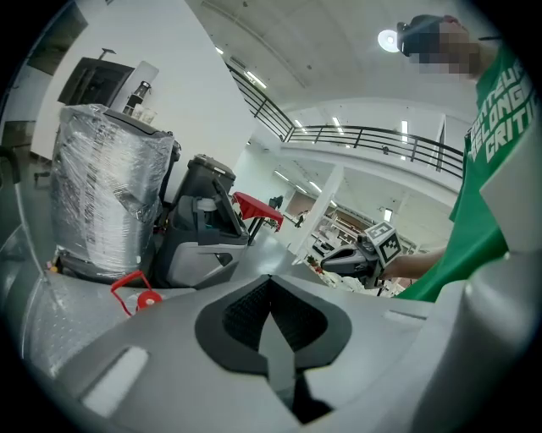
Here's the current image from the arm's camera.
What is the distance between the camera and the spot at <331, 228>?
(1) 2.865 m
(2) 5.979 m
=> 1
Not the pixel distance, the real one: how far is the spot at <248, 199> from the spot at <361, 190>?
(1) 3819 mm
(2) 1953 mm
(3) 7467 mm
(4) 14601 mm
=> 1
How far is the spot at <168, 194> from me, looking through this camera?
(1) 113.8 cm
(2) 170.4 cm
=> 2
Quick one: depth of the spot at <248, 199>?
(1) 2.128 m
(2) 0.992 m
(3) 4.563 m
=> 1
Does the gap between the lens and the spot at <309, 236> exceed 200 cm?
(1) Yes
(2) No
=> 1
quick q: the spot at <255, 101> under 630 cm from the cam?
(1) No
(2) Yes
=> 2
